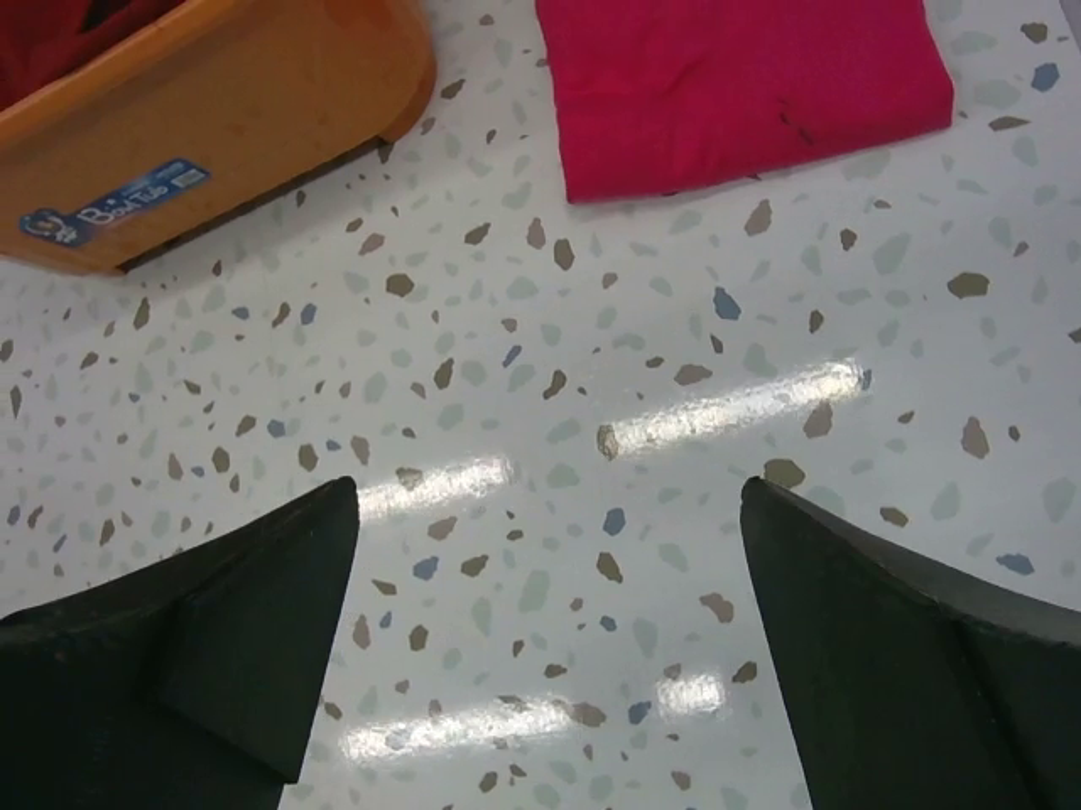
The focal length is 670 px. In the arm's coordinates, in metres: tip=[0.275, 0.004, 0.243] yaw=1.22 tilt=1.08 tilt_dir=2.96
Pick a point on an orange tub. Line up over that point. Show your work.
Orange tub: at (230, 97)
Spot straight below the gripper: (673, 518)
Error right in the picture ≈ -0.215 m
Error up in the picture ≈ 0.222 m
Picture right, in the arm's axes = (cos(yaw), sin(yaw)) = (cos(1.22), sin(1.22)) = (0.344, 0.939)
Picture up, in the arm's axes = (-sin(yaw), cos(yaw)) = (-0.939, 0.344)
Move = error right × picture right + error up × picture up = -0.215 × (0.344, 0.939) + 0.222 × (-0.939, 0.344) = (-0.282, -0.126) m
Target = tip + move = (0.275, 0.004) + (-0.282, -0.126) = (-0.007, -0.122) m
Distance to move = √((-0.282)² + (-0.126)²) = 0.309 m
Lined up already (within 0.02 m)? 0.309 ≥ 0.02, so no
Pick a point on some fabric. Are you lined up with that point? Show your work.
Fabric: at (681, 93)
Spot straight below the gripper: (673, 518)
Error right in the picture ≈ 0.016 m
Error up in the picture ≈ 0.228 m
Picture right, in the arm's axes = (cos(yaw), sin(yaw)) = (cos(1.22), sin(1.22)) = (0.344, 0.939)
Picture up, in the arm's axes = (-sin(yaw), cos(yaw)) = (-0.939, 0.344)
Move = error right × picture right + error up × picture up = 0.016 × (0.344, 0.939) + 0.228 × (-0.939, 0.344) = (-0.209, 0.093) m
Target = tip + move = (0.275, 0.004) + (-0.209, 0.093) = (0.066, 0.097) m
Distance to move = √((-0.209)² + 0.093²) = 0.229 m
Lined up (within 0.02 m)? 0.229 ≥ 0.02, so no
